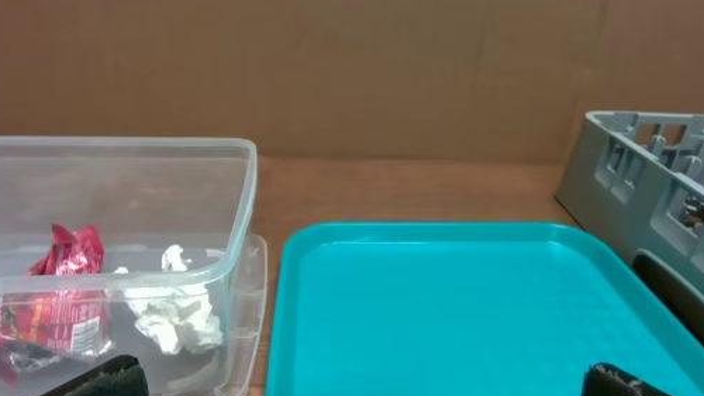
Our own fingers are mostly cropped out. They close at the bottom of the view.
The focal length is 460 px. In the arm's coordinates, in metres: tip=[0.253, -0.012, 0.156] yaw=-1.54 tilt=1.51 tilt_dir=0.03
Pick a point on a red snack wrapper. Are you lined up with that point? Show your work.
Red snack wrapper: at (59, 322)
Spot straight below the gripper: below the image
Gap right in the image ≈ -0.169 m
Gap up in the image ≈ 0.130 m
Image right, in the arm's axes = (cos(yaw), sin(yaw)) = (cos(-1.54), sin(-1.54)) = (0.031, -1.000)
Image up, in the arm's axes = (-sin(yaw), cos(yaw)) = (1.000, 0.031)
Move = gap right × image right + gap up × image up = -0.169 × (0.031, -1.000) + 0.130 × (1.000, 0.031) = (0.125, 0.173) m
Target = tip + move = (0.253, -0.012) + (0.125, 0.173) = (0.378, 0.161) m
Distance to move = √(0.125² + 0.173²) = 0.213 m
Lined up (within 0.02 m)? 0.213 ≥ 0.02, so no
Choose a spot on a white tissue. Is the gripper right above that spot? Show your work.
White tissue: at (178, 322)
Spot straight below the gripper: below the image
Gap right in the image ≈ -0.101 m
Gap up in the image ≈ 0.133 m
Image right, in the arm's axes = (cos(yaw), sin(yaw)) = (cos(-1.54), sin(-1.54)) = (0.031, -1.000)
Image up, in the arm's axes = (-sin(yaw), cos(yaw)) = (1.000, 0.031)
Move = gap right × image right + gap up × image up = -0.101 × (0.031, -1.000) + 0.133 × (1.000, 0.031) = (0.130, 0.105) m
Target = tip + move = (0.253, -0.012) + (0.130, 0.105) = (0.383, 0.093) m
Distance to move = √(0.130² + 0.105²) = 0.167 m
Lined up (within 0.02 m)? 0.167 ≥ 0.02, so no
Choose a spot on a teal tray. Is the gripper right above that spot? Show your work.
Teal tray: at (447, 322)
Spot straight below the gripper: below the image
Gap right in the image ≈ 0.072 m
Gap up in the image ≈ 0.199 m
Image right, in the arm's axes = (cos(yaw), sin(yaw)) = (cos(-1.54), sin(-1.54)) = (0.031, -1.000)
Image up, in the arm's axes = (-sin(yaw), cos(yaw)) = (1.000, 0.031)
Move = gap right × image right + gap up × image up = 0.072 × (0.031, -1.000) + 0.199 × (1.000, 0.031) = (0.201, -0.066) m
Target = tip + move = (0.253, -0.012) + (0.201, -0.066) = (0.454, -0.078) m
Distance to move = √(0.201² + (-0.066)²) = 0.212 m
Lined up (within 0.02 m)? 0.212 ≥ 0.02, so no
